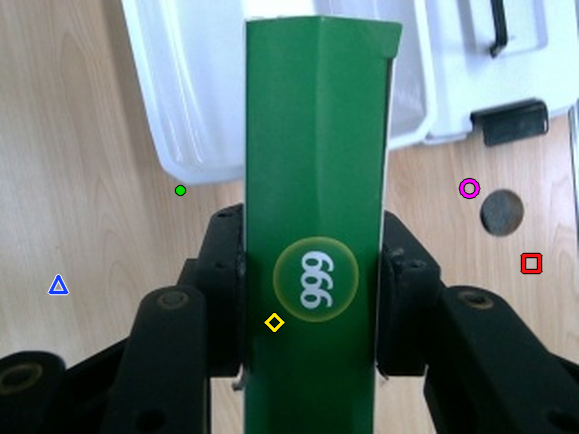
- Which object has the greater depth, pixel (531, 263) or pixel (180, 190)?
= pixel (531, 263)
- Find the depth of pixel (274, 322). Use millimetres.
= 83
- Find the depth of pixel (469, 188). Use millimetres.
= 405
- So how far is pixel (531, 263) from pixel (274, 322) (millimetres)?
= 430
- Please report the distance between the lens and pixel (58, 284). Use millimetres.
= 345
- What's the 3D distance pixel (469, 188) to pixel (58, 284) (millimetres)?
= 405
